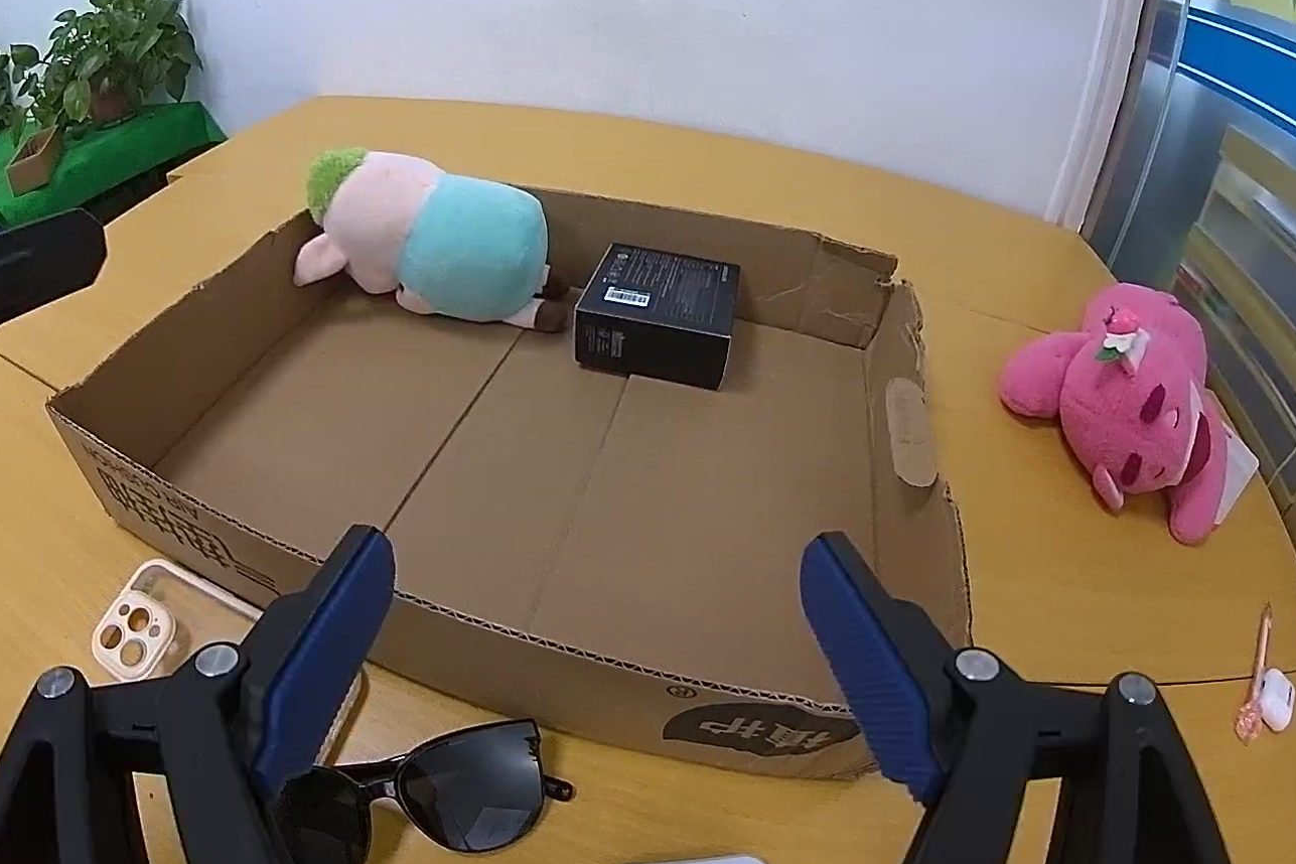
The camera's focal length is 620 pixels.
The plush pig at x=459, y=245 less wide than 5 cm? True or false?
False
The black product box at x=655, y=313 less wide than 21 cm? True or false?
True
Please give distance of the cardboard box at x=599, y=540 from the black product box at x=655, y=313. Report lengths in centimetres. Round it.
Somewhere around 15 cm.
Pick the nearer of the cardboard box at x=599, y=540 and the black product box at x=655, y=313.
The cardboard box is in front.
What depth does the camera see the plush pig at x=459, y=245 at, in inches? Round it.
The depth is 16 in.
